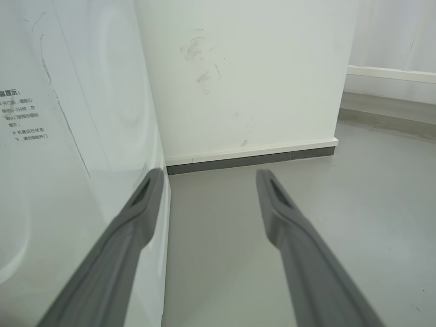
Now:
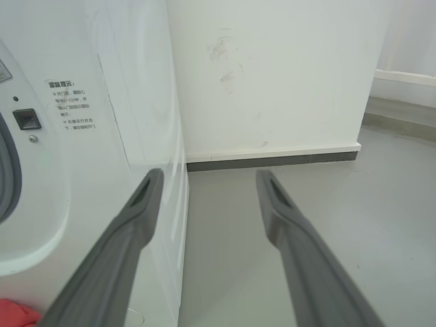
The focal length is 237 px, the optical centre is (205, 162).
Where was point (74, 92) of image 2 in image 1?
[21, 101]
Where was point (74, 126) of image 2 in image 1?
[24, 137]
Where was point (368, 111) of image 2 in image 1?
[344, 106]
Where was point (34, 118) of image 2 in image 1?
out of view
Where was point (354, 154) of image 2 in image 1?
[332, 149]
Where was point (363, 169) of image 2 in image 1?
[341, 163]
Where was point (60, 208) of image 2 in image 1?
[22, 222]
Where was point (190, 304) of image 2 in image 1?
[173, 311]
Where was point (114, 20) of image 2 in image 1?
[63, 23]
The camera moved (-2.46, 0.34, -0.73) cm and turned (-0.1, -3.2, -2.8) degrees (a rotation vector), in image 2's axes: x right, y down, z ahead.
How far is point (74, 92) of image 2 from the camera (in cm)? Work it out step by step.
Same point in image 1: (21, 101)
Lens distortion: too large to triangulate
Estimated depth ≈ 21.4 cm
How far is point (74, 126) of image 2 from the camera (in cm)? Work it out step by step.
Same point in image 1: (24, 137)
Lens distortion: small
Without the rotation = (24, 137) rotated by (0.1, 3.2, 2.8) degrees = (45, 129)
Shift in x = 45 − 74 = -29 px
Pixels from centre = 45 − 205 = -160 px
Depth = (focal length × move right − pixels from centre × move ahead) / shift = (237 × (-2.46) − (-160) × (-0.73)) / (-29) = (-583.02 − 116.8) / (-29) = -699.82 / (-29) = 24.1 cm
